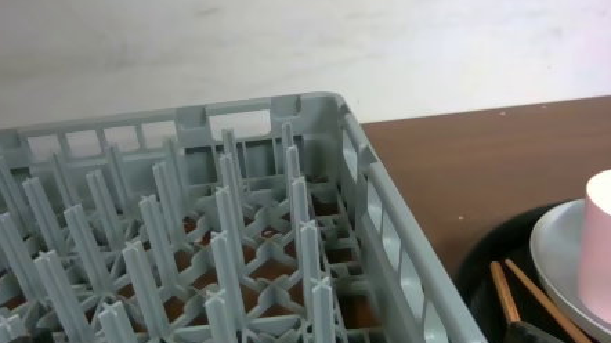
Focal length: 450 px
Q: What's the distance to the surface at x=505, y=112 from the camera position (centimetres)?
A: ~63.9 cm
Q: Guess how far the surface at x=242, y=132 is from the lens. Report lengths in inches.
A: ~18.3 in
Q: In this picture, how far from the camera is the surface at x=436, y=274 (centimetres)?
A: ~21.1 cm
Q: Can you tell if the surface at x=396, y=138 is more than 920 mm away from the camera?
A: nope
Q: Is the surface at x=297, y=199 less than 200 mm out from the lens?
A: nope
